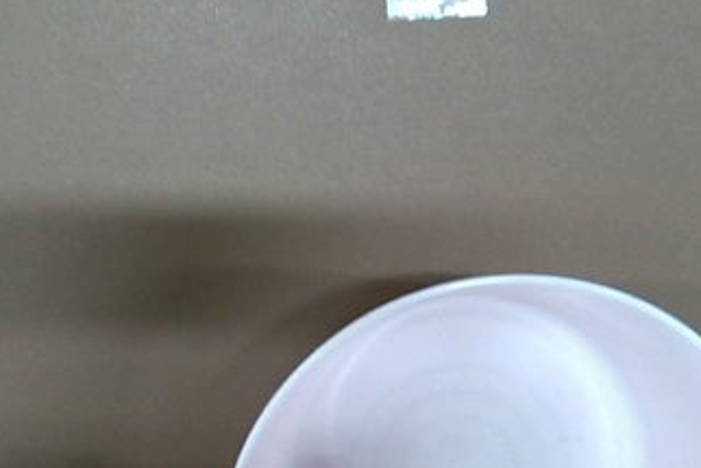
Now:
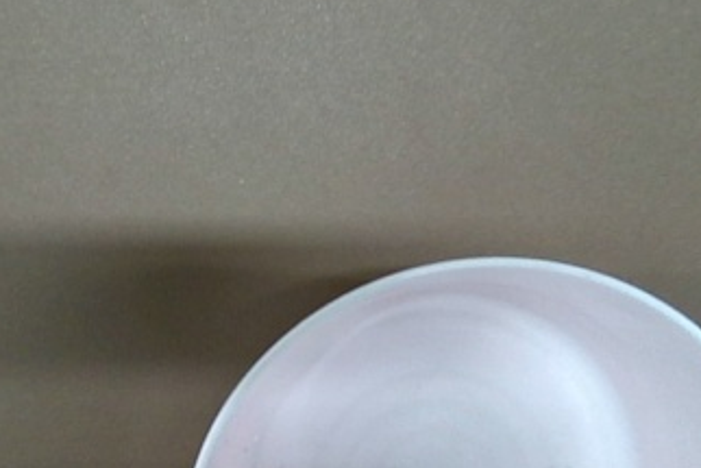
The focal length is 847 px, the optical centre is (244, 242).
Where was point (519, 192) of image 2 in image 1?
[557, 222]
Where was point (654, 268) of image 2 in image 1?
[676, 294]
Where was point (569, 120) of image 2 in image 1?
[605, 159]
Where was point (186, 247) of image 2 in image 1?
[253, 264]
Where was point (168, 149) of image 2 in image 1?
[240, 175]
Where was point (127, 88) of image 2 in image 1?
[205, 119]
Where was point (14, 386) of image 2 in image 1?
[93, 384]
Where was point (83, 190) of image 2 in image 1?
[162, 210]
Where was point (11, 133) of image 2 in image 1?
[98, 157]
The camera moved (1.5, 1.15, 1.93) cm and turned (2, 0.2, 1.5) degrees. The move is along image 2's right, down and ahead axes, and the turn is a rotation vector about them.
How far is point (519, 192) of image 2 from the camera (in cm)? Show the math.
In image 1: (557, 222)
Lens distortion: small
Without the rotation = (557, 222) rotated by (-2, -0.2, -1.5) degrees = (553, 243)
Parallax in y = 243 - 192 = 51 px
Pixels from centre = 243 - 242 = 1 px
Depth = (focal length * move down - pixels from centre * move ahead) / parallax = (847 * 1.15 - 1 * 1.93) / 51 = (974.05 - 1.93) / 51 = 972.12 / 51 = 19.1 cm
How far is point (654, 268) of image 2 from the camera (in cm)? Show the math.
In image 1: (676, 294)
Lens distortion: small
Without the rotation = (676, 294) rotated by (-2, -0.2, -1.5) degrees = (675, 312)
Parallax in y = 312 - 268 = 44 px
Pixels from centre = 312 - 242 = 70 px
Depth = (focal length * move down - pixels from centre * move ahead) / parallax = (847 * 1.15 - 70 * 1.93) / 44 = (974.05 - 135.1) / 44 = 838.95 / 44 = 19.1 cm
